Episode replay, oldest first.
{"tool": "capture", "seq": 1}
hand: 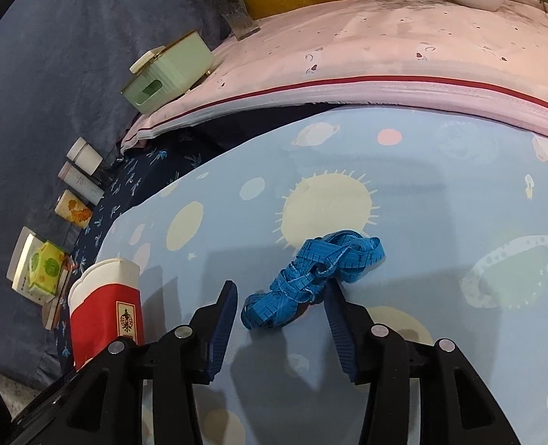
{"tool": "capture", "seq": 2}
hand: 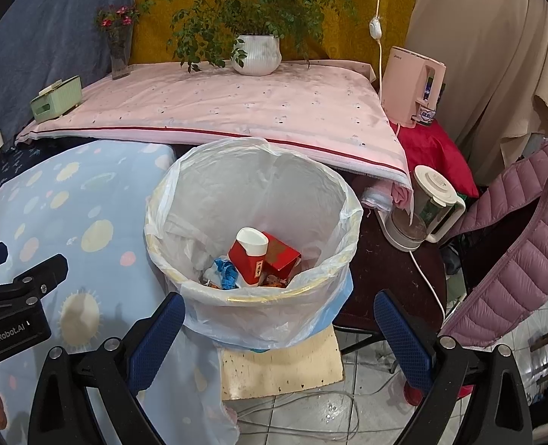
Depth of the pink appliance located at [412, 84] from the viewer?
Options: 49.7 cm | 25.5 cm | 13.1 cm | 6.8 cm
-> 49.7 cm
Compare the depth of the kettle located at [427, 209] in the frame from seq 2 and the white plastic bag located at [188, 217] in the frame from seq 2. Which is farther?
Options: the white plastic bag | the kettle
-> the kettle
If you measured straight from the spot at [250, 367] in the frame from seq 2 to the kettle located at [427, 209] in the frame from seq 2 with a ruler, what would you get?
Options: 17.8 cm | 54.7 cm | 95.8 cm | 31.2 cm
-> 54.7 cm
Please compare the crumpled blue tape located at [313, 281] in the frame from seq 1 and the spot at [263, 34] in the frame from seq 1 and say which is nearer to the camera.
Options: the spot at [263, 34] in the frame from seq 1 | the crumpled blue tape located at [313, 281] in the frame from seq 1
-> the crumpled blue tape located at [313, 281] in the frame from seq 1
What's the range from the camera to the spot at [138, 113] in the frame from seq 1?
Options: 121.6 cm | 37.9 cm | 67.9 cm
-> 67.9 cm
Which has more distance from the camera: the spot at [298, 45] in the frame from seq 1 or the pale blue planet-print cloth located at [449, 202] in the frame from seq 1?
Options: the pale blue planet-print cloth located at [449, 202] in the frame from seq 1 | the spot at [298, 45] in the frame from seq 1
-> the spot at [298, 45] in the frame from seq 1
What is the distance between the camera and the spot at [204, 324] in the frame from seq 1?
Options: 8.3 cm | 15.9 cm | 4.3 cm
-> 8.3 cm
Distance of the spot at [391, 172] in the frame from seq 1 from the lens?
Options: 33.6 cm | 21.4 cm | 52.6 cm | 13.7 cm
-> 13.7 cm
